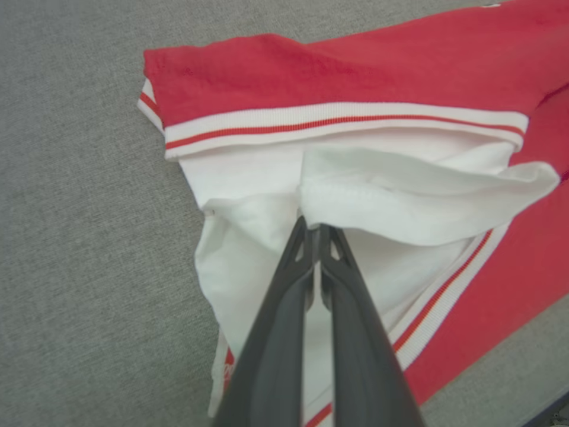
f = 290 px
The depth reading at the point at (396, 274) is 12.8 cm.
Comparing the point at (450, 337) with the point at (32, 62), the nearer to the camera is the point at (450, 337).
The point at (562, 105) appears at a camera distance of 15.4 cm.
